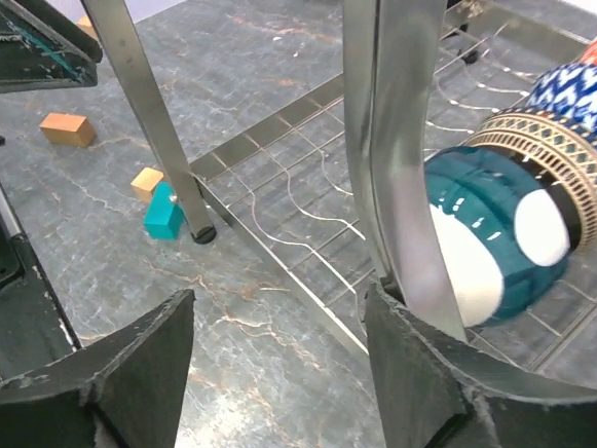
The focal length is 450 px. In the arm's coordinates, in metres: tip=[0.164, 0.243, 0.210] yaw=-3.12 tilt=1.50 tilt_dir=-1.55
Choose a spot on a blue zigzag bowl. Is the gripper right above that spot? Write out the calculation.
Blue zigzag bowl: at (596, 95)
Where the gripper would land: (307, 434)
Error right in the picture ≈ 0.195 m
Error up in the picture ≈ 0.165 m
Picture right, in the arm's axes = (cos(yaw), sin(yaw)) = (cos(-3.12), sin(-3.12)) = (-1.000, -0.022)
Picture up, in the arm's axes = (-sin(yaw), cos(yaw)) = (0.022, -1.000)
Move = error right * picture right + error up * picture up = 0.195 * (-1.000, -0.022) + 0.165 * (0.022, -1.000) = (-0.191, -0.169) m
New position = tip + move = (0.164, 0.243) + (-0.191, -0.169) = (-0.027, 0.074) m
Length of the move = sqrt((-0.191)^2 + (-0.169)^2) = 0.255 m
Lined up (within 0.02 m)? 0.255 >= 0.02, so no
